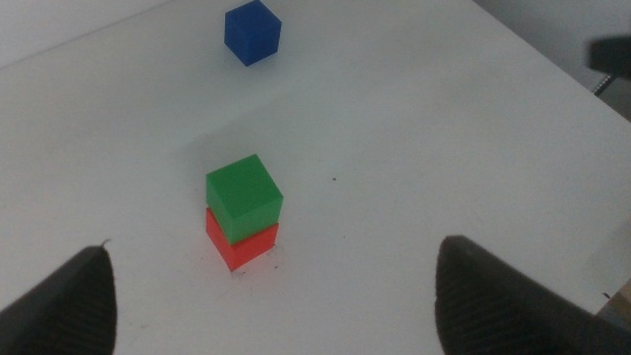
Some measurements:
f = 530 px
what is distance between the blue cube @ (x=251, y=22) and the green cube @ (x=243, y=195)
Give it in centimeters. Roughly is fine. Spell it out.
twenty-eight centimetres
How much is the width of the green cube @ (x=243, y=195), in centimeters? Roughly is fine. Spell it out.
six centimetres
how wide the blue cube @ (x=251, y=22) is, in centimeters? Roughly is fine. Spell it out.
seven centimetres
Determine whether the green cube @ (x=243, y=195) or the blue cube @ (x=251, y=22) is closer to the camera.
the green cube
